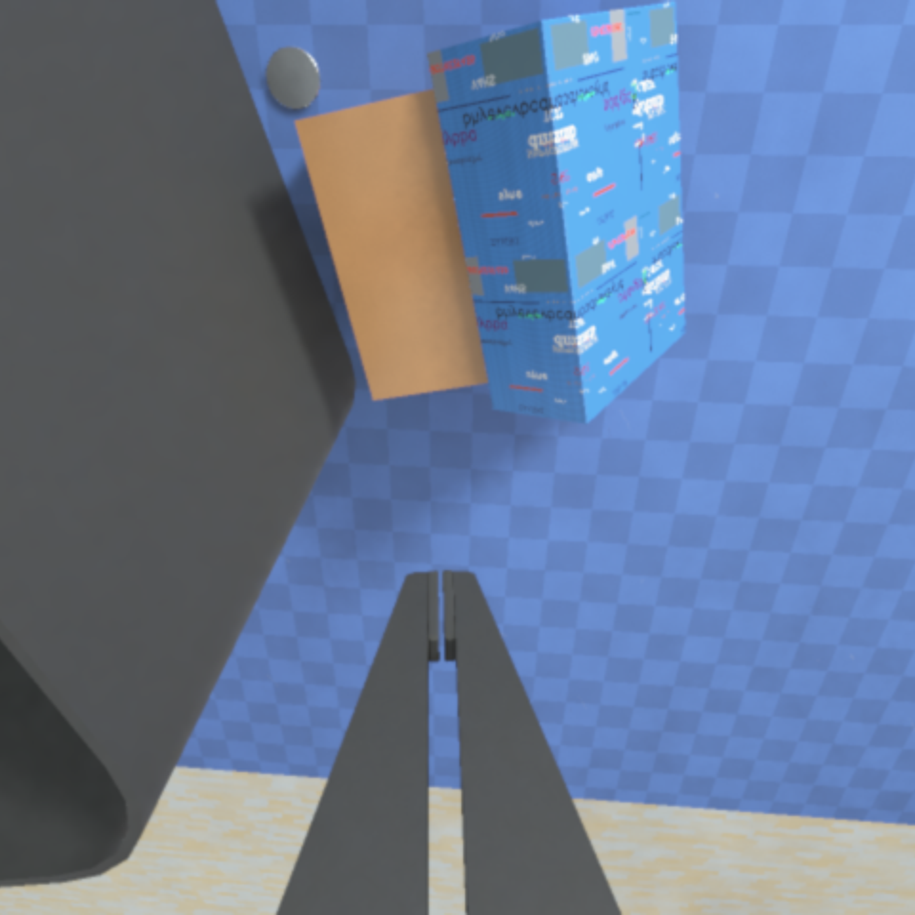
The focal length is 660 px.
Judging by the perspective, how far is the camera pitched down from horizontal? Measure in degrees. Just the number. 60
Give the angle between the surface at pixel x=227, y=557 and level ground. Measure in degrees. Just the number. 90
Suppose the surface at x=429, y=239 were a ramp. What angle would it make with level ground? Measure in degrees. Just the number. 0
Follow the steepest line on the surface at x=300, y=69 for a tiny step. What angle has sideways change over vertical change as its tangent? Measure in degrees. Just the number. 90
